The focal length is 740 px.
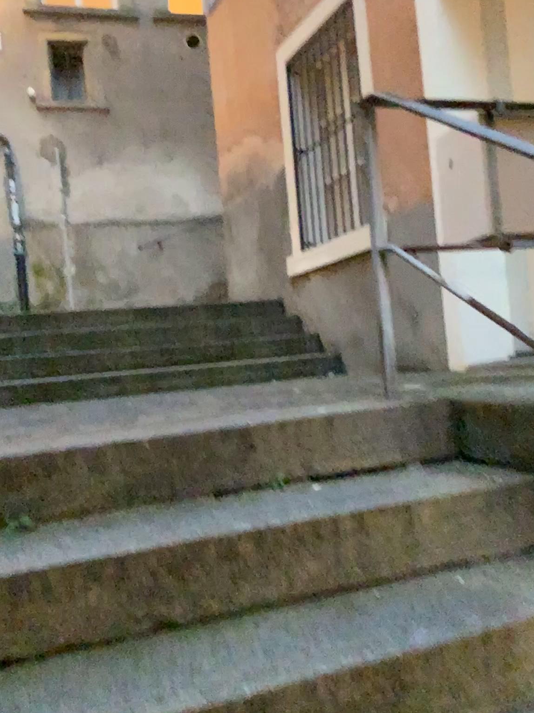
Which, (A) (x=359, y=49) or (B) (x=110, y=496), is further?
(A) (x=359, y=49)

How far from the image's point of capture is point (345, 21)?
473cm

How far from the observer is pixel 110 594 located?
54.8 inches

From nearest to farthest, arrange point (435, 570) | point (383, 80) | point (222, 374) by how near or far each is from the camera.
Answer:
point (435, 570)
point (383, 80)
point (222, 374)

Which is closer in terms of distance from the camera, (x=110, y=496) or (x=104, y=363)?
(x=110, y=496)

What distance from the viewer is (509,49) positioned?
382 cm

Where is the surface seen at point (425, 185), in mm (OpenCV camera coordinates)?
(921, -993, 4304)

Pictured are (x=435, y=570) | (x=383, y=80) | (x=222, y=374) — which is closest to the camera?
(x=435, y=570)

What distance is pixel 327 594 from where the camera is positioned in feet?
5.16

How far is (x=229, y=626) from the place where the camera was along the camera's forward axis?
1458 millimetres

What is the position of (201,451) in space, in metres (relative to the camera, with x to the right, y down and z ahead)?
(-0.16, 0.23, 1.79)

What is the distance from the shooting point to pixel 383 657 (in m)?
1.29

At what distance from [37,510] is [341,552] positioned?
2.20ft

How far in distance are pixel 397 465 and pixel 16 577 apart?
1036 mm

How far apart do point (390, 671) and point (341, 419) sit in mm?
772

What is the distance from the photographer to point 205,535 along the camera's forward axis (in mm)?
1544

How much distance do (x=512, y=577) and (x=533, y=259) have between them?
2.34 meters

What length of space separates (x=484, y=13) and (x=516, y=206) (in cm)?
197

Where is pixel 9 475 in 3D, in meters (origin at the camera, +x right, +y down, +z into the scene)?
(-0.56, 0.26, 1.62)

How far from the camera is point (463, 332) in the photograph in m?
3.66

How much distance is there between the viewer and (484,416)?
1978 millimetres

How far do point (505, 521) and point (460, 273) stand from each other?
7.36ft
